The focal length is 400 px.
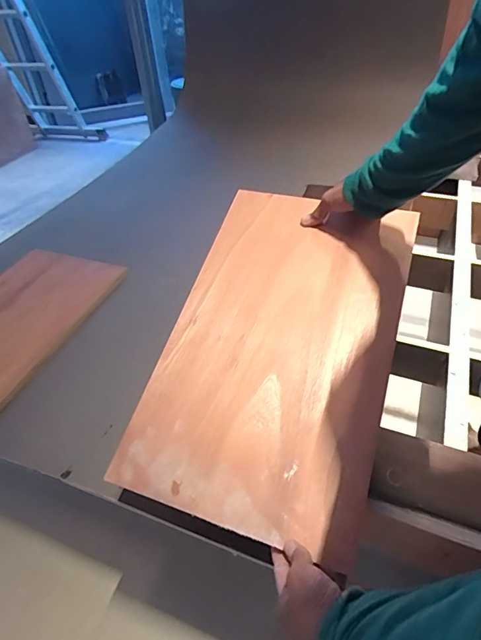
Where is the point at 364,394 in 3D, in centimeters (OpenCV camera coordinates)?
(16.6, 10.1, 54.1)

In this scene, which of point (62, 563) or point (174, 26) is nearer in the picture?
point (62, 563)

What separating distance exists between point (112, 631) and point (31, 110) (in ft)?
7.084

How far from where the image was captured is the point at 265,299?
641 mm

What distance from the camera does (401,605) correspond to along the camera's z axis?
0.930 feet

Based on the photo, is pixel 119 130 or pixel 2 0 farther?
pixel 119 130

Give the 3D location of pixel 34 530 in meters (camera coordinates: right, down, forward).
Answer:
(-0.468, 0.477, 0.915)

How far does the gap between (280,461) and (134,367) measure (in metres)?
0.735

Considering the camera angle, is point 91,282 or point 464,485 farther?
point 91,282

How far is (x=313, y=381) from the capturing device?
56.1 cm

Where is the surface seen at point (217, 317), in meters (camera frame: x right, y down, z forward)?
(-0.037, -0.005, 0.637)

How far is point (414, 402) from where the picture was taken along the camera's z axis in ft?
3.715

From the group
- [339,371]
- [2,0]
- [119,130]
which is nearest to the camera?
[339,371]

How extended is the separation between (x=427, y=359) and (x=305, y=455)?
21.13 inches

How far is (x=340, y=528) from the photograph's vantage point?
47.1 centimetres

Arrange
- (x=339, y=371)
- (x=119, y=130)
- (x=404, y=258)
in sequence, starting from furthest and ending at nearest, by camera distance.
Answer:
(x=119, y=130) > (x=404, y=258) > (x=339, y=371)

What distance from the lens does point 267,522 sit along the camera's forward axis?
1.583 ft

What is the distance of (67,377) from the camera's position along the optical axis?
0.963 metres

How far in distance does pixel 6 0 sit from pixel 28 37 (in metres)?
0.133

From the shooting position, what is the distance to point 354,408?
1.757ft

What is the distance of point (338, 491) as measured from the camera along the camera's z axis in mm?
489

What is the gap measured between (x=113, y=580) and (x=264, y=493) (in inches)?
22.46

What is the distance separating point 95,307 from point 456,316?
0.861m
